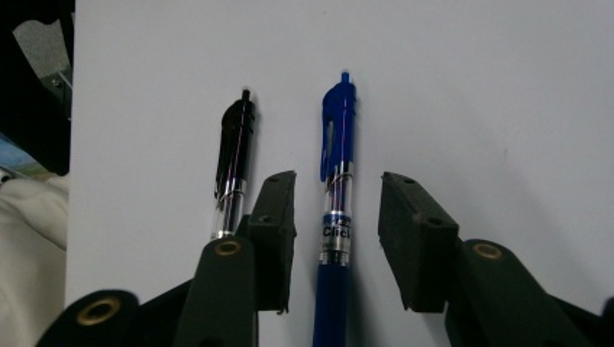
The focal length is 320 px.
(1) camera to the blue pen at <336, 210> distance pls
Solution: It's 125 mm away.
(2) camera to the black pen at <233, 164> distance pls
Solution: It's 140 mm away.
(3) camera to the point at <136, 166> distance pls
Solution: It's 159 mm away.
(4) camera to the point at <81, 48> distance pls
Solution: It's 208 mm away.
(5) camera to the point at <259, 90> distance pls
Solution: It's 170 mm away.
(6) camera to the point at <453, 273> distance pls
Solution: It's 70 mm away.
